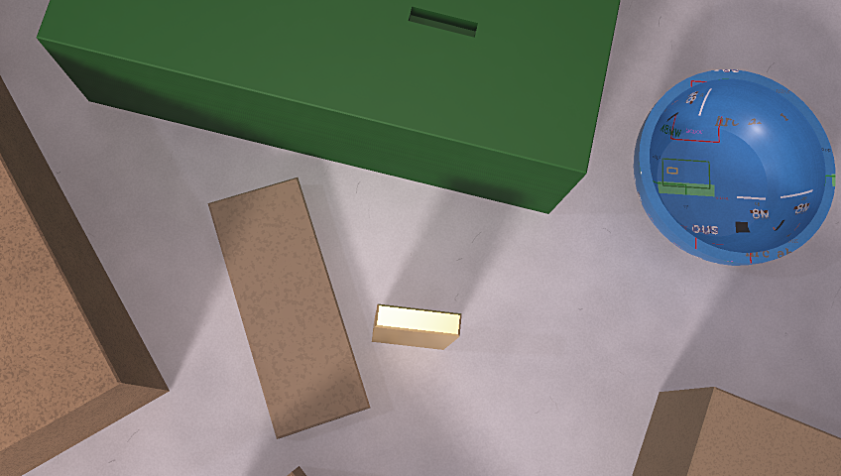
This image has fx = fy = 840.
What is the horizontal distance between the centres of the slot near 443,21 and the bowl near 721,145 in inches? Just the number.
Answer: 5.3
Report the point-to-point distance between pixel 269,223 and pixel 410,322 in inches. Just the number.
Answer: 3.3
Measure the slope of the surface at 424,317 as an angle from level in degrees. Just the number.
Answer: 0
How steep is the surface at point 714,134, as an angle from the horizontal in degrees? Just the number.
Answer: 0
